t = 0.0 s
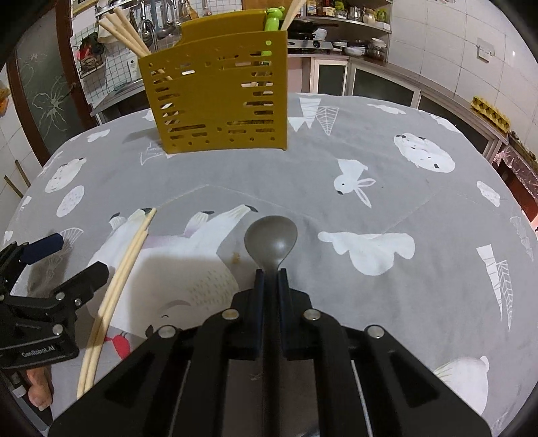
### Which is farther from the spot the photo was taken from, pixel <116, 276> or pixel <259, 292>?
pixel <116, 276>

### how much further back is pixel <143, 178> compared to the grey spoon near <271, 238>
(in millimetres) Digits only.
63

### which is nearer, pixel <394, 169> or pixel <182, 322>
pixel <182, 322>

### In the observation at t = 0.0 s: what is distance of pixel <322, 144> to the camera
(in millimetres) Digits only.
221

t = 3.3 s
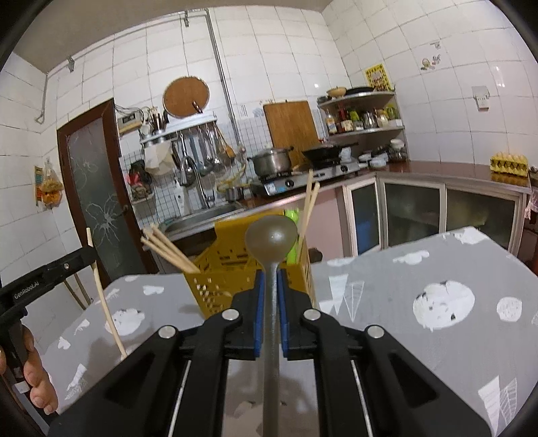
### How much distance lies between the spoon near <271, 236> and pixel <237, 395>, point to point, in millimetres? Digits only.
203

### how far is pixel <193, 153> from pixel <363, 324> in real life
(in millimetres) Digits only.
1481

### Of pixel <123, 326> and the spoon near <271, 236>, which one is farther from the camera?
pixel <123, 326>

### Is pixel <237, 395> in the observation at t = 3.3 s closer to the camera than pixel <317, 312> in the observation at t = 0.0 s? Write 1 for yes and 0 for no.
0

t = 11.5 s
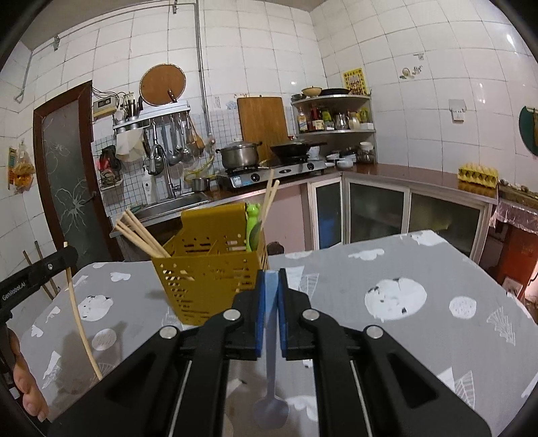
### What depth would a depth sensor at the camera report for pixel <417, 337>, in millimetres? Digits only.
191

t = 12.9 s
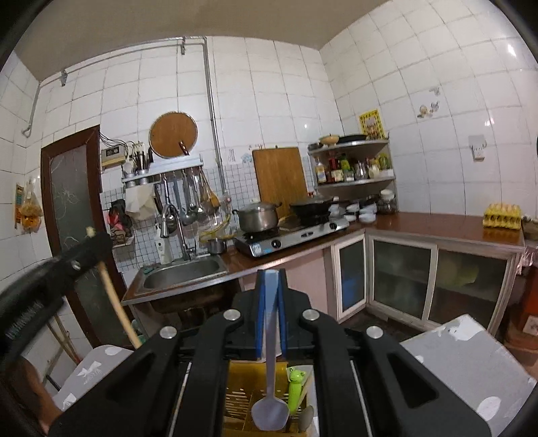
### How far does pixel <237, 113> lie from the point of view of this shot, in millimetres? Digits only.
1509

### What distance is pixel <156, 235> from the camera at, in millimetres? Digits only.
1267

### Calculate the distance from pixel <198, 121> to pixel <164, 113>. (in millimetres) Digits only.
279

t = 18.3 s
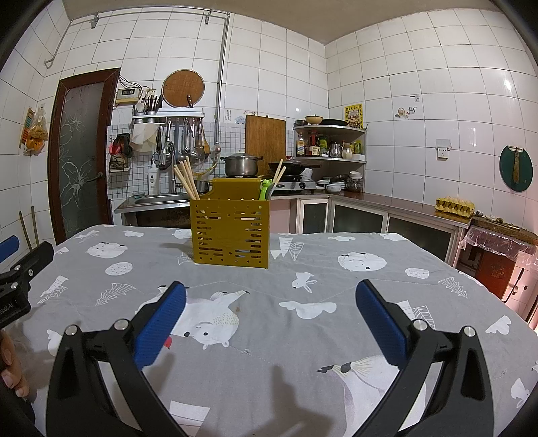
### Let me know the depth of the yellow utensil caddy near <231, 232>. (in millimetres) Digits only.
381

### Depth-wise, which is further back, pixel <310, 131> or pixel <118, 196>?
pixel <310, 131>

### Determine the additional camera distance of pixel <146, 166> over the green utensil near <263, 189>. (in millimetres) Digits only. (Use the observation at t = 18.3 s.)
972

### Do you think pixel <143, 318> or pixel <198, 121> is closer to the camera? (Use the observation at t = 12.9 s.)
pixel <143, 318>

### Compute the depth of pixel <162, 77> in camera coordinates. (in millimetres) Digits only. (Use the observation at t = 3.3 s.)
1204

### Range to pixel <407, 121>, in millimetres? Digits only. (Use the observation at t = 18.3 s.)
1392

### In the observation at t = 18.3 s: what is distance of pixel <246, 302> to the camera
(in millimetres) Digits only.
281

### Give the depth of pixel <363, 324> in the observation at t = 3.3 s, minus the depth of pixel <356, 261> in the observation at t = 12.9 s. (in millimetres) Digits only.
-1088

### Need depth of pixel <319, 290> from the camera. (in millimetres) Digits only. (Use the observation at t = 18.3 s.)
312

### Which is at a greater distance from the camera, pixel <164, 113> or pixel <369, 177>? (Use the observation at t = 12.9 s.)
pixel <369, 177>

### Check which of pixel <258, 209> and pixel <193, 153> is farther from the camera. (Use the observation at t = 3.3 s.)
pixel <193, 153>

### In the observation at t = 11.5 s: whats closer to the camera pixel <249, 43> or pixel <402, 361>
pixel <402, 361>

